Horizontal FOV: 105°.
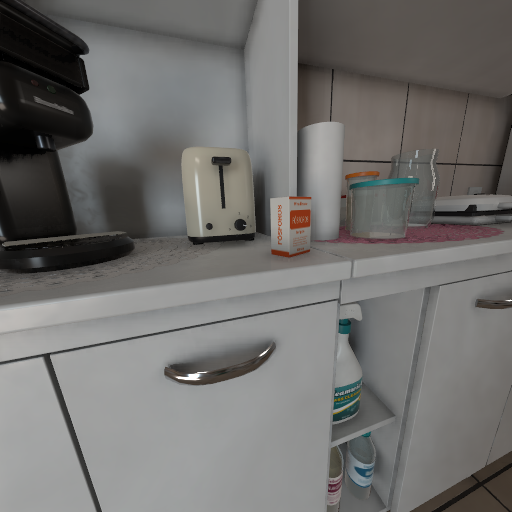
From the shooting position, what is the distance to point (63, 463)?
0.211m

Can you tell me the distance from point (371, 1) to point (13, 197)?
768mm

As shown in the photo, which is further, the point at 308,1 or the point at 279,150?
the point at 308,1

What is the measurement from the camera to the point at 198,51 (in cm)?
49.4

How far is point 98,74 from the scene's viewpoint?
17.75 inches

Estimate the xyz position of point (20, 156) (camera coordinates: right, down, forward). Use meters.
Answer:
(-0.358, -0.151, 0.294)

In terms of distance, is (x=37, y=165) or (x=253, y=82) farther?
(x=253, y=82)

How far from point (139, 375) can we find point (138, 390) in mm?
19

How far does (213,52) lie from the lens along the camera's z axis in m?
0.503

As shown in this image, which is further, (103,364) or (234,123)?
(234,123)

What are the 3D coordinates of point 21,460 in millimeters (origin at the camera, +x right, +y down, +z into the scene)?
(-240, 209, 198)

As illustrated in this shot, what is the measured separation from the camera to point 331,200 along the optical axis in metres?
0.363

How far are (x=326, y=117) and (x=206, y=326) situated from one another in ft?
2.417

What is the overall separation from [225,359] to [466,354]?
498mm

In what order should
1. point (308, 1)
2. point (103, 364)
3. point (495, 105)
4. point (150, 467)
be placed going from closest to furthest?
point (103, 364) → point (150, 467) → point (308, 1) → point (495, 105)

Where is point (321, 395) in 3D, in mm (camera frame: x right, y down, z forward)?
(102, 217, 301)

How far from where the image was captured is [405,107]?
710mm

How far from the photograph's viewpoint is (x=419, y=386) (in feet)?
1.237

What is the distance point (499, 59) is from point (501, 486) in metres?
1.308

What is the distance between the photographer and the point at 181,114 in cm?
51.2

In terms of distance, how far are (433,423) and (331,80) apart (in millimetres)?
952

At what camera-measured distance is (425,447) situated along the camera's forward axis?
1.408ft

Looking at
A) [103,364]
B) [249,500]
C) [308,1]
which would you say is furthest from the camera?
[308,1]
